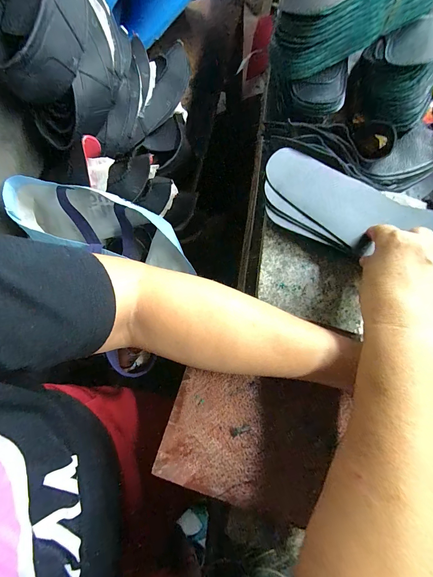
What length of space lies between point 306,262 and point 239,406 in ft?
0.608

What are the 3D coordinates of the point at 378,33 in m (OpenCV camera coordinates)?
(0.216, -0.345, 0.390)

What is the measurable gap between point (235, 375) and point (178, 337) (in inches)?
3.27

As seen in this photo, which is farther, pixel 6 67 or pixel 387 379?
pixel 6 67

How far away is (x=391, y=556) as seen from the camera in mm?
161

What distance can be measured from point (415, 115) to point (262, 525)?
1.749ft

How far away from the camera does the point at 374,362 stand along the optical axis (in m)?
0.215

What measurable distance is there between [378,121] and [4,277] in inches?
20.17

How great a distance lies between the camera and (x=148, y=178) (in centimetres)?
51.4

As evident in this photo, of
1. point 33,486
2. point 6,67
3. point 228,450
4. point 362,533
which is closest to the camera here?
point 362,533

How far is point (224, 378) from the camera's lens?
28.1 centimetres

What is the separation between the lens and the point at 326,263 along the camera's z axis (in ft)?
1.152

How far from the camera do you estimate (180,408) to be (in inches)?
10.57

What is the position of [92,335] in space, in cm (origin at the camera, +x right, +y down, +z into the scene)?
(-9.4, 3.5, 20.5)

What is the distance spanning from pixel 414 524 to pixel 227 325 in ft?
0.507

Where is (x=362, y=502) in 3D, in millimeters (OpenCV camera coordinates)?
(86, 128, 180)

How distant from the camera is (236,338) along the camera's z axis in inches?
9.26

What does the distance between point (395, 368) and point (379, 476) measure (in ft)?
0.222

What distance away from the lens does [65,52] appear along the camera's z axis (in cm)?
42.0

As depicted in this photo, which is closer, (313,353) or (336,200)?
(313,353)

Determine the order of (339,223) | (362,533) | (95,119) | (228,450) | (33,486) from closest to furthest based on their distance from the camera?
(362,533) < (33,486) < (228,450) < (339,223) < (95,119)

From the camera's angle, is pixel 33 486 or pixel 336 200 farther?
pixel 336 200

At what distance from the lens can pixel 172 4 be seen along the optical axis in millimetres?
594
